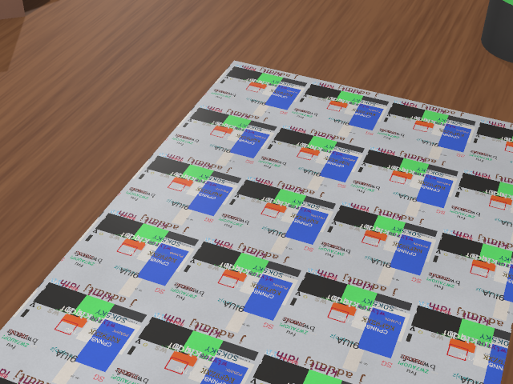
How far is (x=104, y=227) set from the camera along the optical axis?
40.7cm

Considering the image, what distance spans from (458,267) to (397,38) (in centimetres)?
23.3

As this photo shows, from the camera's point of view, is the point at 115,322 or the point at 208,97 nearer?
the point at 115,322

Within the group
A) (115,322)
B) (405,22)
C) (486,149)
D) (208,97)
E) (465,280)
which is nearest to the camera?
(115,322)

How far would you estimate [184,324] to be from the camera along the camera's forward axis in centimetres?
35.8

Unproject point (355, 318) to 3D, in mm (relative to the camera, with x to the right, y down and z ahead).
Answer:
(45, 58, 362)

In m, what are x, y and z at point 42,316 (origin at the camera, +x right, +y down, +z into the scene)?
(-0.096, 0.056, 0.360)

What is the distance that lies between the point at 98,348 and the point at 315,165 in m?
0.168

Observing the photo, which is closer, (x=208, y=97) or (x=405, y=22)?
(x=208, y=97)

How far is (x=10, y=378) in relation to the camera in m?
0.333

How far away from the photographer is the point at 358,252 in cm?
39.6

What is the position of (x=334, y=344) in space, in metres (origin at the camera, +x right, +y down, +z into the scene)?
(0.034, 0.067, 0.351)

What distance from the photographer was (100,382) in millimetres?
332

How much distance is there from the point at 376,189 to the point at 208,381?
15.6 cm

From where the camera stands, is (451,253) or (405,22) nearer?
(451,253)

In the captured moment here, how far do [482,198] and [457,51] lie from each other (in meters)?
0.162

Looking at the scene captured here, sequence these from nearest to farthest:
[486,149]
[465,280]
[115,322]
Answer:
[115,322], [465,280], [486,149]

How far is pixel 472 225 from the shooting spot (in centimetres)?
41.4

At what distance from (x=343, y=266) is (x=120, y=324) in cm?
11.0

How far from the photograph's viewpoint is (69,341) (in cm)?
34.9

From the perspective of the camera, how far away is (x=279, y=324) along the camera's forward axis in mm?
359

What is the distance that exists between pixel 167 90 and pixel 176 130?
4.6 centimetres

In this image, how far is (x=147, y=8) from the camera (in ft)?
1.963
